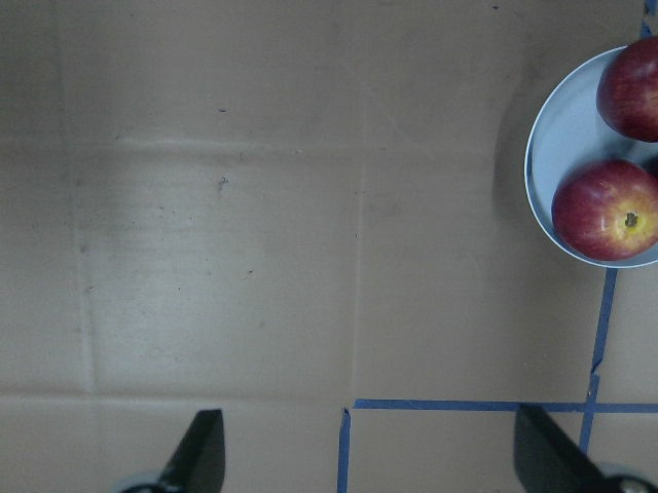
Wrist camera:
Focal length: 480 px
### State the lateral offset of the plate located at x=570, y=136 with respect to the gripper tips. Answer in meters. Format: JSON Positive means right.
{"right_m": 0.190}

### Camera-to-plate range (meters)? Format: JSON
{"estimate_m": 0.404}

